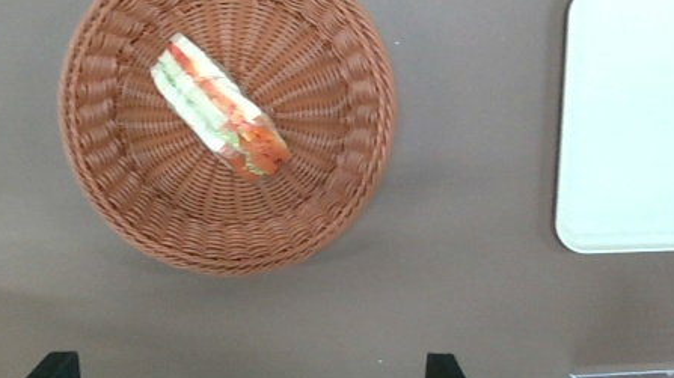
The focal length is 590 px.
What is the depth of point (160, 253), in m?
0.524
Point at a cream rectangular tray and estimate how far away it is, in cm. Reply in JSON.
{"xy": [673, 107], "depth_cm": 56.2}
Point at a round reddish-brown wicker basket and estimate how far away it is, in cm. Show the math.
Position in the image: (116, 211)
Edge pixels: (69, 159), (385, 54)
Span in pixels = √((385 − 69)² + (159 − 54)²) = 333 px
Actual span ≈ 28.9 cm
Depth = focal length × actual span / span in pixels = 590 × 28.9 / 333 = 51.2 cm
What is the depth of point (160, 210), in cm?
55.5
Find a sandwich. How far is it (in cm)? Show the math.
Position in the image: (219, 107)
Edge pixels: (195, 132), (239, 89)
Span in pixels = √((239 − 195)² + (132 − 89)²) = 62 px
Actual span ≈ 4.8 cm
Depth = focal length × actual span / span in pixels = 590 × 4.8 / 62 = 45.7 cm
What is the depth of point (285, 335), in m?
0.608
